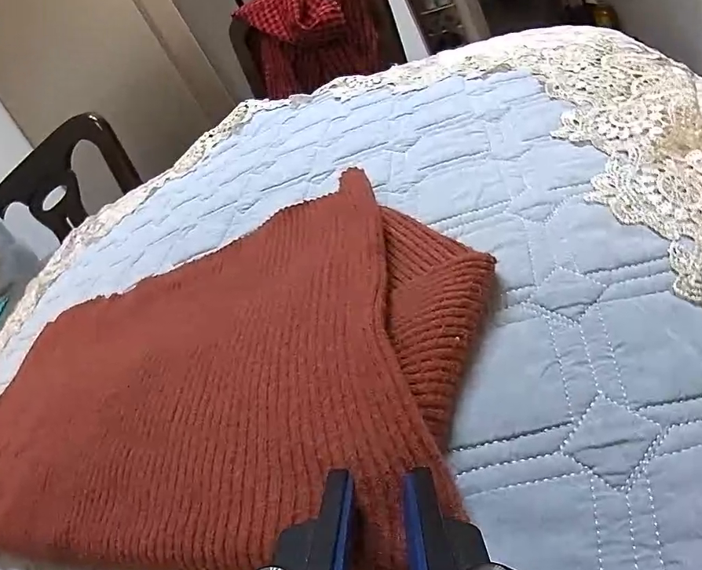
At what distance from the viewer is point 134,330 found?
0.25 metres

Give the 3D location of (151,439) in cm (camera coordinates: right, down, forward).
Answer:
(-7.8, 5.7, 17.0)

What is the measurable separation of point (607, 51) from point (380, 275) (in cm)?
30.8

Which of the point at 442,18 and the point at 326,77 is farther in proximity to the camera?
the point at 442,18

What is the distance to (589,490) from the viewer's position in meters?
0.10

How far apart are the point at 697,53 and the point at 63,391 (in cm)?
257.4

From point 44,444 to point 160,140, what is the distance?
3.635ft

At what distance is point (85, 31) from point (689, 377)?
132.9 cm

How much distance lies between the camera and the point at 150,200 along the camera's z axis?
0.53 meters

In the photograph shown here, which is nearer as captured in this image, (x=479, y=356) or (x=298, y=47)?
(x=479, y=356)

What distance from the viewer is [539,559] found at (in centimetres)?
9.7

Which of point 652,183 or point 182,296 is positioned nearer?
point 652,183

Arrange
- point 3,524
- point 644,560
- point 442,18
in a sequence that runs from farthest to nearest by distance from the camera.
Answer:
1. point 442,18
2. point 3,524
3. point 644,560

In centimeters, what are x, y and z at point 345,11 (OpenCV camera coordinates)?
(-1.7, -56.6, 87.9)

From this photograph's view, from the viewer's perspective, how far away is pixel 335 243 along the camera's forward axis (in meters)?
0.22

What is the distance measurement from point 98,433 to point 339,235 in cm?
14.3

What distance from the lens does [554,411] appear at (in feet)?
0.42

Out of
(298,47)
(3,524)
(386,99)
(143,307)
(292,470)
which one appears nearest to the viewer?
(292,470)

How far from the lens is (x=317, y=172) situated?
34.2 cm

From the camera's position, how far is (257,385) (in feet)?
0.55

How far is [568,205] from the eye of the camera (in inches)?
7.63

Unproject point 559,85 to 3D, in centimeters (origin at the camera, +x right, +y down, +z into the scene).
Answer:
(13.5, -13.8, 28.3)

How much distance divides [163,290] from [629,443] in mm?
254
